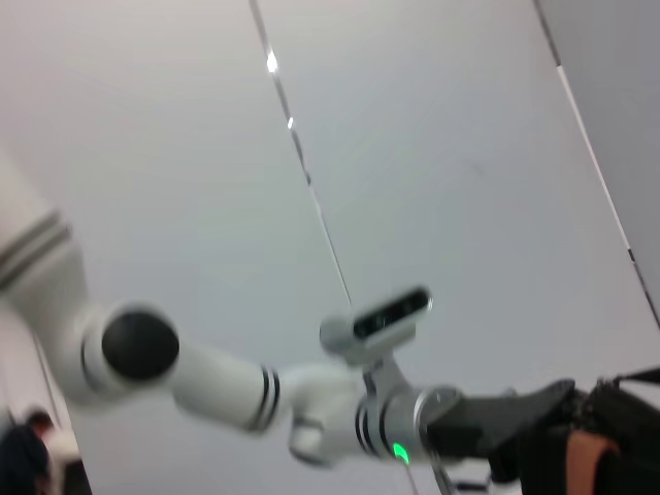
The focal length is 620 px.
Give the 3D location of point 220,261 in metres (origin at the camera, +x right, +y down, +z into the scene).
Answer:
(-0.161, 0.017, 0.861)

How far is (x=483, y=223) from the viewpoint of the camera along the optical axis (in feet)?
2.973

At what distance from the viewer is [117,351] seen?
18.24 inches

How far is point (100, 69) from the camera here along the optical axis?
0.879m

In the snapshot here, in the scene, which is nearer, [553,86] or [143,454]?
[143,454]

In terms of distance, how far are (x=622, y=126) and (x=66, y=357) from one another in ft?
2.538

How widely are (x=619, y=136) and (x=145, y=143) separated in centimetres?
66.6

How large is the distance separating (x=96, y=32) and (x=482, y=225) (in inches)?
24.04

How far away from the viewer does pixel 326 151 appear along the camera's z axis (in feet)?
2.954

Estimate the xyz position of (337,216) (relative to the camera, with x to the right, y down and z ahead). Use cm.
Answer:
(0.1, -4.7, 88.7)

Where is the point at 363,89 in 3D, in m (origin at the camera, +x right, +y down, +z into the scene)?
(0.039, -0.235, 0.920)

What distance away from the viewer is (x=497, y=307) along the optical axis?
88.9 centimetres

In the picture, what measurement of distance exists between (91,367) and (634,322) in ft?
2.461

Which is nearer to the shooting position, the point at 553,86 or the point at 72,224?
the point at 72,224

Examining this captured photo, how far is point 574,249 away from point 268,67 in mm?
516

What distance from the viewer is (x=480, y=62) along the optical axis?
94.4 cm

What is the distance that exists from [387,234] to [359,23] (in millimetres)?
321

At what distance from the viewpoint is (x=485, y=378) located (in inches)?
34.34

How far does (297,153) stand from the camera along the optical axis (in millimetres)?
894

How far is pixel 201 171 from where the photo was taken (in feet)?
2.869
